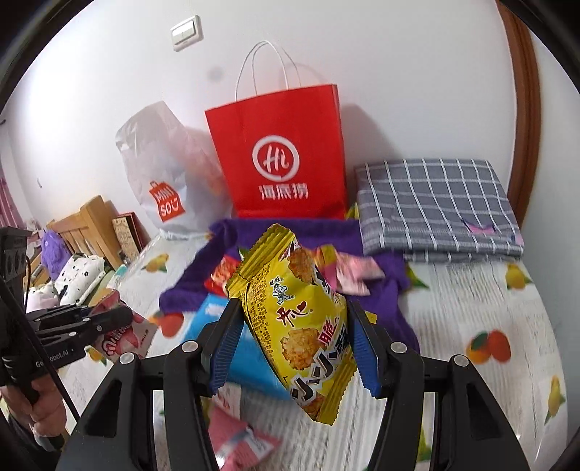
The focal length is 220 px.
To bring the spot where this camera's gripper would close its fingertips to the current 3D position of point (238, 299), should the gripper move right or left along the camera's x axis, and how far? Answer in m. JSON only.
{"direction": "left", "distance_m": 0.030}

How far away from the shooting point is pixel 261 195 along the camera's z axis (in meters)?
0.424

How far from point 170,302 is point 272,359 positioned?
1.000 feet

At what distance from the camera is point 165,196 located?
0.435 m

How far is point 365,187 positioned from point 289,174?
147 mm

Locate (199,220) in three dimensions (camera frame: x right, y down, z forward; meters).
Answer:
(-0.211, -0.057, 0.460)

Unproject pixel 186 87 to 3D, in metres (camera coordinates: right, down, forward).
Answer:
(-0.273, -0.400, 0.407)

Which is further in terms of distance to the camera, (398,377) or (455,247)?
(455,247)

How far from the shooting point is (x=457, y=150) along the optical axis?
373 millimetres

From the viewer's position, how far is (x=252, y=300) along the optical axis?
102mm

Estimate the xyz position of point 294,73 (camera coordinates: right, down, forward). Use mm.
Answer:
(1, -362, 363)

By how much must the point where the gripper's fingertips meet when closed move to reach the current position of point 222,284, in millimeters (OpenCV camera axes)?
(-116, 24, 208)

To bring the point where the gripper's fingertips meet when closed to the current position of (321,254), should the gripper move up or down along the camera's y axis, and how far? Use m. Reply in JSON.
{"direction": "up", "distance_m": 0.026}

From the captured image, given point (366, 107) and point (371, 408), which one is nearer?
point (371, 408)

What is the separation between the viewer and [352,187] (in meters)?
0.450

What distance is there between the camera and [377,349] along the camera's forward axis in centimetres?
7.3

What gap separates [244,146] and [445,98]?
0.436 metres

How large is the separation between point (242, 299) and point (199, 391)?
54mm

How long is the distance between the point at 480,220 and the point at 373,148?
0.270 m

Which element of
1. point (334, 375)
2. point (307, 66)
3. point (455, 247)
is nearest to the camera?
point (334, 375)

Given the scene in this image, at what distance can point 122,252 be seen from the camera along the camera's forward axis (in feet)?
2.269

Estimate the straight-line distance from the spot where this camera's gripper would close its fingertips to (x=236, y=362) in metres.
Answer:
0.119

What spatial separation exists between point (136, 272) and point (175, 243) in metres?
0.127

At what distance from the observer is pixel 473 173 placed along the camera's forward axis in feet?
1.142

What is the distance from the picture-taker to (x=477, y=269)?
287mm

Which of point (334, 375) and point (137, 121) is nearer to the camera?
point (334, 375)

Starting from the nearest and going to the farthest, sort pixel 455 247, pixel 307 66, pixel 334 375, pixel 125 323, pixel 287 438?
pixel 334 375 → pixel 125 323 → pixel 287 438 → pixel 455 247 → pixel 307 66
